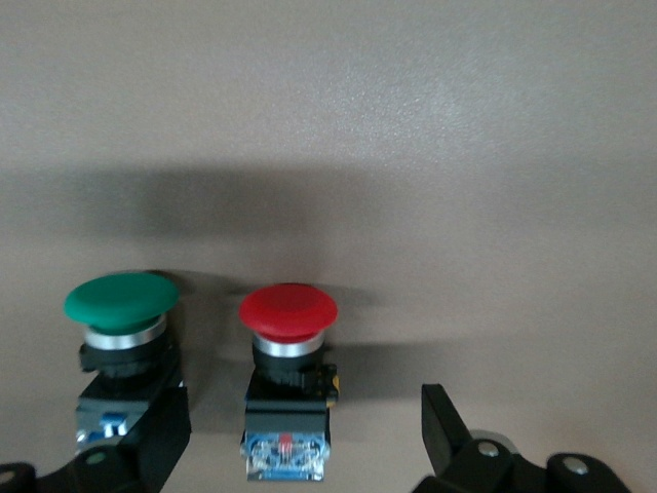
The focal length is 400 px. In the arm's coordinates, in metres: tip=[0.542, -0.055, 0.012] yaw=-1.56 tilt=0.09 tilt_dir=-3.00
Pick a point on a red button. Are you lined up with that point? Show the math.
Red button: pixel (288, 313)
Where the gripper would land: (304, 392)
Offset right in the image ≈ -0.006 m
Offset up in the image ≈ 0.035 m
Image right, in the arm's axes = (cos(yaw), sin(yaw)) = (cos(-1.56), sin(-1.56)) = (0.011, -1.000)
Image up, in the arm's axes = (-sin(yaw), cos(yaw)) = (1.000, 0.011)
Move = offset right × image right + offset up × image up = -0.006 × (0.011, -1.000) + 0.035 × (1.000, 0.011) = (0.035, 0.006) m
New position = tip + move = (0.542, -0.055) + (0.035, 0.006) = (0.577, -0.049) m
Length of the move = √(0.035² + 0.006²) = 0.036 m
Lined up (within 0.02 m)? 0.036 ≥ 0.02, so no
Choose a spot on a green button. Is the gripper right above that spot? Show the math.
Green button: pixel (117, 303)
Where the gripper would land: (304, 392)
Offset right in the image ≈ -0.070 m
Offset up in the image ≈ 0.042 m
Image right, in the arm's axes = (cos(yaw), sin(yaw)) = (cos(-1.56), sin(-1.56)) = (0.011, -1.000)
Image up, in the arm's axes = (-sin(yaw), cos(yaw)) = (1.000, 0.011)
Move = offset right × image right + offset up × image up = -0.070 × (0.011, -1.000) + 0.042 × (1.000, 0.011) = (0.041, 0.070) m
New position = tip + move = (0.542, -0.055) + (0.041, 0.070) = (0.583, 0.015) m
Length of the move = √(0.041² + 0.070²) = 0.081 m
Lined up (within 0.02 m)? 0.081 ≥ 0.02, so no
